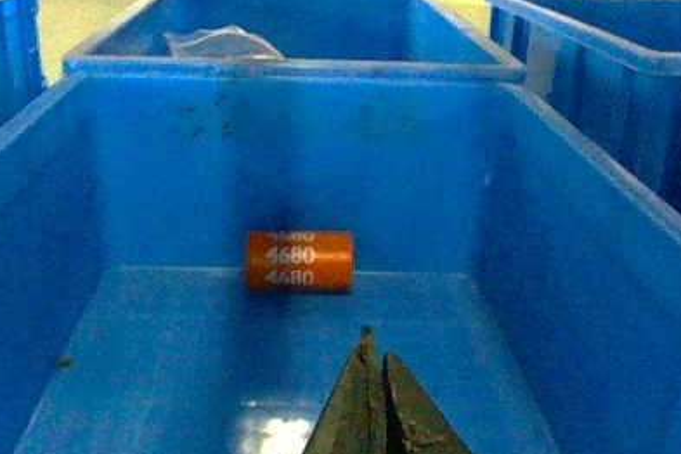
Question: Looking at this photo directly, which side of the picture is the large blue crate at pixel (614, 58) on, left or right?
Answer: right

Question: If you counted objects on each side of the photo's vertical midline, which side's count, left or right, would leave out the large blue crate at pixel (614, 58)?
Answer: left

